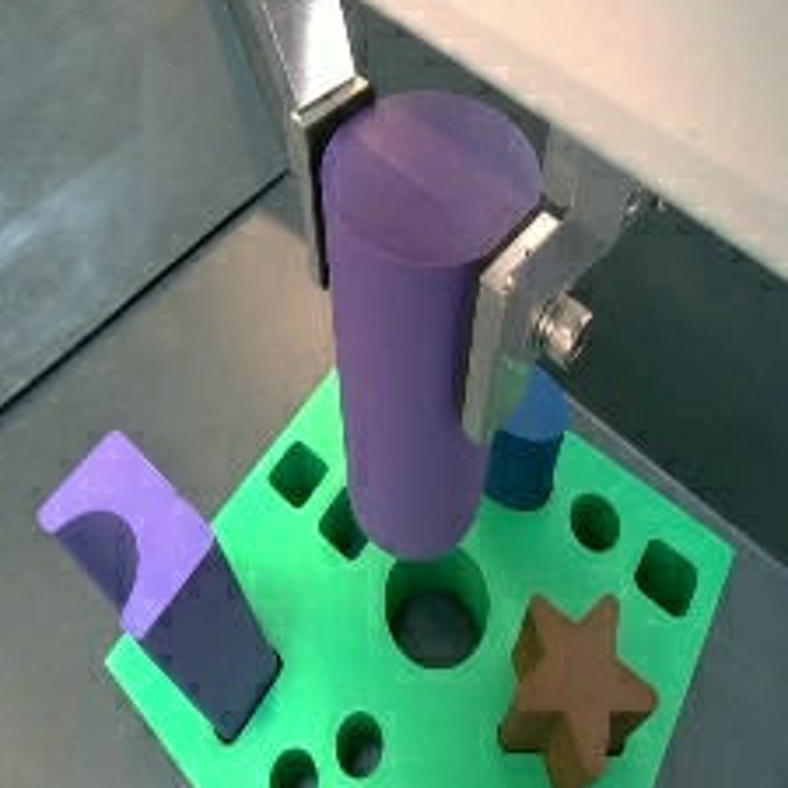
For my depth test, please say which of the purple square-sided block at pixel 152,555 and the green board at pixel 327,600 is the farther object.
the green board
